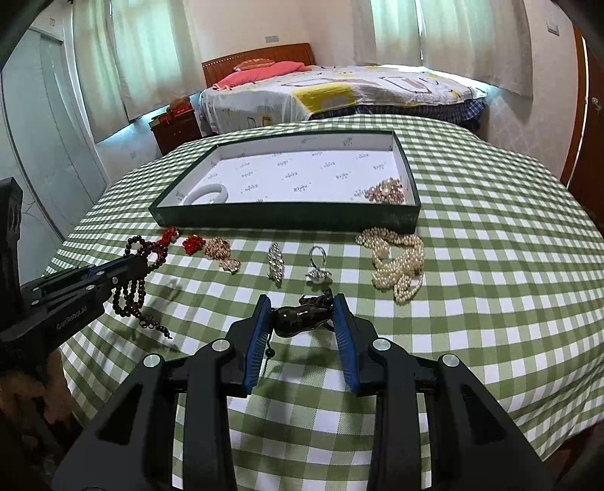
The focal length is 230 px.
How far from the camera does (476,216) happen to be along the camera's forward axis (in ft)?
0.693

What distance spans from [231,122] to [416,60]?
4.879ft

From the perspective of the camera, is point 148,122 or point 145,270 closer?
point 145,270

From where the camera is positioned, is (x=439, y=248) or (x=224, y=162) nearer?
(x=439, y=248)

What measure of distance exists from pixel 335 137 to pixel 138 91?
245.0 centimetres

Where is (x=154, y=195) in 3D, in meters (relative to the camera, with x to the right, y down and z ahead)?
(-0.289, -0.095, 0.383)

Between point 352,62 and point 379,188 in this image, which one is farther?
point 352,62

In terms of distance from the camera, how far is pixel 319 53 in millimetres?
2127

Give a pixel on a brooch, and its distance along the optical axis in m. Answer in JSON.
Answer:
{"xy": [275, 261], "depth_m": 0.203}

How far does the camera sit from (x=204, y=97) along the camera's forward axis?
1790mm

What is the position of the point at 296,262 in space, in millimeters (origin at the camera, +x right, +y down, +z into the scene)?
(-5, 17, 207)

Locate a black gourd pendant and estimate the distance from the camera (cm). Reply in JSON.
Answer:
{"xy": [298, 317], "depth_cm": 11.4}

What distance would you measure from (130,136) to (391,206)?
274.1 cm

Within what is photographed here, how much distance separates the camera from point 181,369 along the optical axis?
0.218ft

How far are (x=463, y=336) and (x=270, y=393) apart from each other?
139 mm

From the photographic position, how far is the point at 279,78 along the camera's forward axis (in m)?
1.512

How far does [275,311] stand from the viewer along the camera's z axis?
11.8cm

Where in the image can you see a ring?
(318, 264)

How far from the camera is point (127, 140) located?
1801 millimetres

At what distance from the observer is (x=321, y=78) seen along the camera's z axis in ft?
2.836
